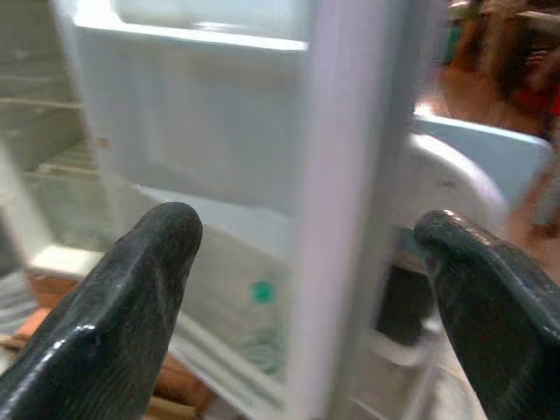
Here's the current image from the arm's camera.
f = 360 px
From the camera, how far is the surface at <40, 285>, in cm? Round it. That's 97 cm.
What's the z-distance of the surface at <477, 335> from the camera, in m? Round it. The camera is 0.08 m from the surface at <477, 335>.
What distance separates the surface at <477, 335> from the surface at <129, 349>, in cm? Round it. approx 7 cm
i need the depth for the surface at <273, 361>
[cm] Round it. 53 cm or so.
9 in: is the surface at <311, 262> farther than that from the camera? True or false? true
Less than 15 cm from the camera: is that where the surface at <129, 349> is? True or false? true
